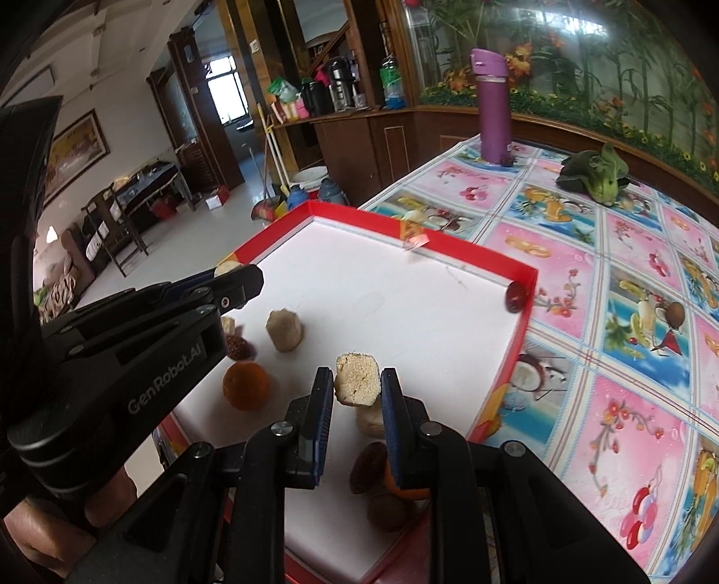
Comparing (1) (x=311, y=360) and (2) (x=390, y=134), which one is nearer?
(1) (x=311, y=360)

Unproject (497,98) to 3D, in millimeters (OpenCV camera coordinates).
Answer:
(240, -351, 328)

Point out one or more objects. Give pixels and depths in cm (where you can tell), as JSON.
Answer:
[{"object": "orange", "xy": [245, 386], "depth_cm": 15.9}, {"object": "tabletop", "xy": [629, 359]}]

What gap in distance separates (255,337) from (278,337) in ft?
0.119

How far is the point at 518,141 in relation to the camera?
49.5 centimetres

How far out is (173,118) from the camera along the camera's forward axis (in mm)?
2867

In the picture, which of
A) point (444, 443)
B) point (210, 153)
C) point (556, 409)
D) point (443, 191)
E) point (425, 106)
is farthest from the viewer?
point (210, 153)

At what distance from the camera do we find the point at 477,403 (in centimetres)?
15.5

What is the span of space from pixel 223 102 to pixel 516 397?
5.233 metres

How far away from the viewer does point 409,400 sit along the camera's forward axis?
9.6cm

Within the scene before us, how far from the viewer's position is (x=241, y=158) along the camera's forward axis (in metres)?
3.494

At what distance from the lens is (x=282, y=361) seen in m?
0.197

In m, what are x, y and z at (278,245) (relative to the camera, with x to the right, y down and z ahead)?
(-0.088, -0.067, 0.301)

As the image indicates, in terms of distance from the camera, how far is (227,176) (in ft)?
9.771

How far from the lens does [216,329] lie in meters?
0.084

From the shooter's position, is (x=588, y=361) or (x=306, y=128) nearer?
(x=588, y=361)

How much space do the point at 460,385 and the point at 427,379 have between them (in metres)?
0.023

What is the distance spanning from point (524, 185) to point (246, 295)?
417 millimetres
